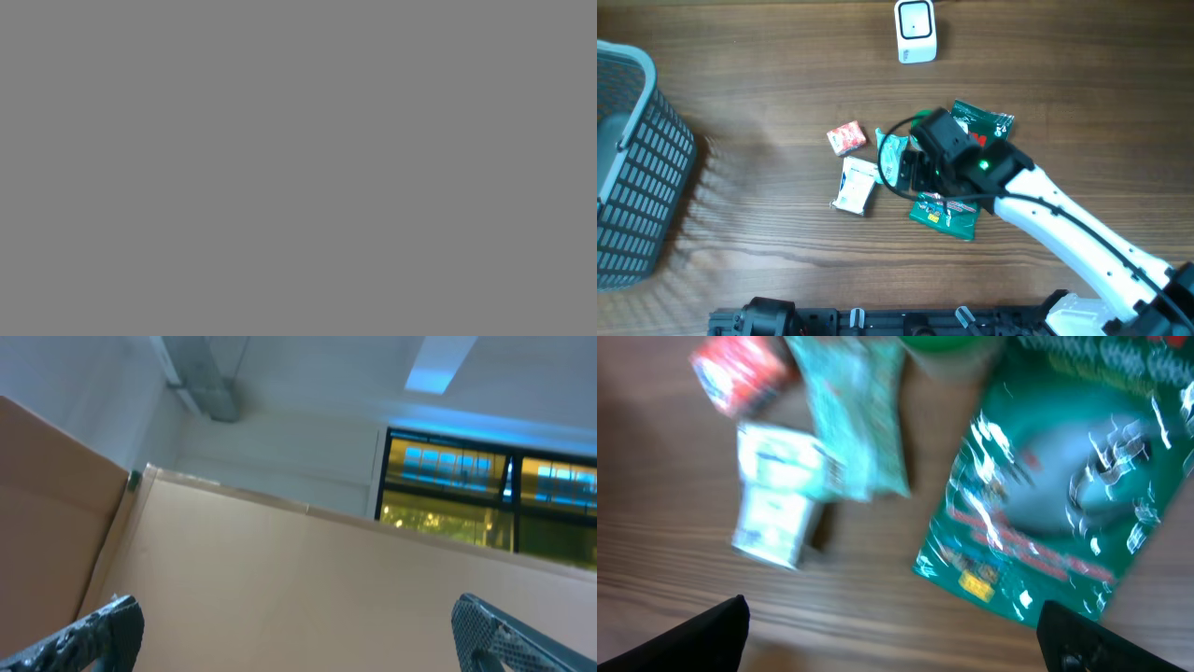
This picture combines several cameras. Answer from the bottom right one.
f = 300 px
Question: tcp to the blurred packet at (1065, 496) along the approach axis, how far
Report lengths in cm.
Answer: roughly 11.2 centimeters

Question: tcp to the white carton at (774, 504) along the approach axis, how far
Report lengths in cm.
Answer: roughly 16.7 centimeters

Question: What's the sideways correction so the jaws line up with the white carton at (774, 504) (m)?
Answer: 0.104 meters left

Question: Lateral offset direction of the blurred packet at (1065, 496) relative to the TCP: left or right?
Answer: right

